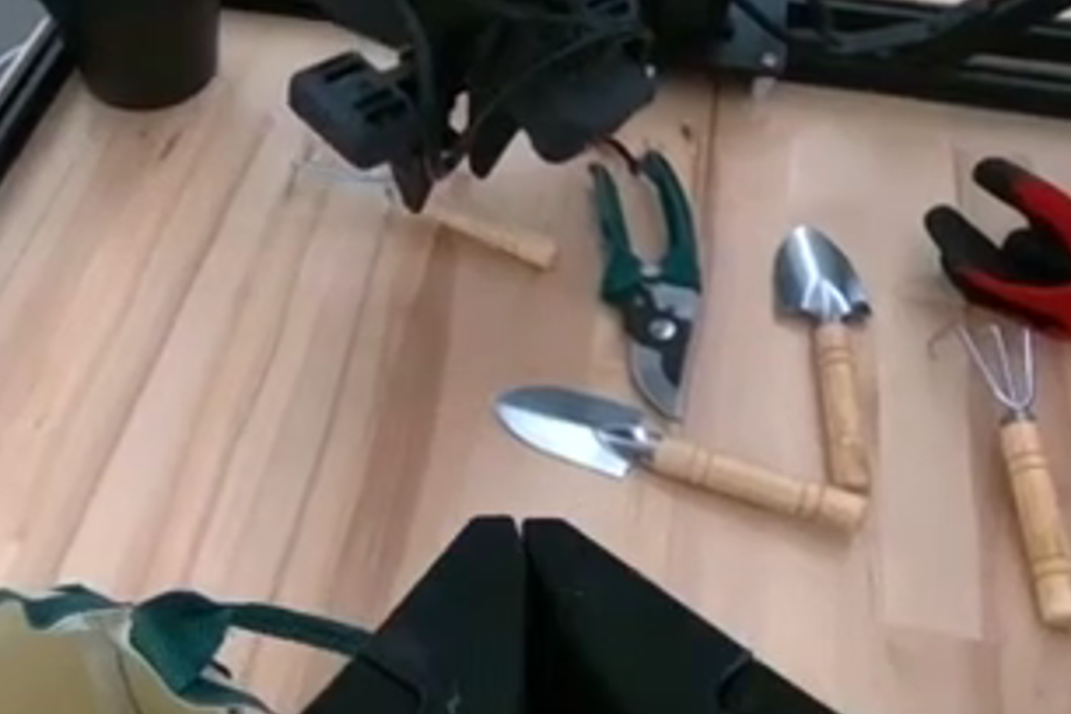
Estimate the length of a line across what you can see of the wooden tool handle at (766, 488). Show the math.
Actual size ≈ 9.3 cm
Edge pixels: (654, 454), (862, 517)
Size in pixels = √((862 - 654)² + (517 - 454)²) = 217 px
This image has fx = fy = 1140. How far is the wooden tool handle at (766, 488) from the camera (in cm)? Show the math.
Distance = focal length × actual size / size in pixels = 1140 × 9.3 / 217 = 48.9 cm
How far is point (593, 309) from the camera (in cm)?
58.3
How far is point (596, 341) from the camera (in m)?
0.57
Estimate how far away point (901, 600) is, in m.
0.48
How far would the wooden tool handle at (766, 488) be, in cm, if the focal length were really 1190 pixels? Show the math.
Distance = focal length × actual size / size in pixels = 1190 × 9.3 / 217 = 51.0 cm
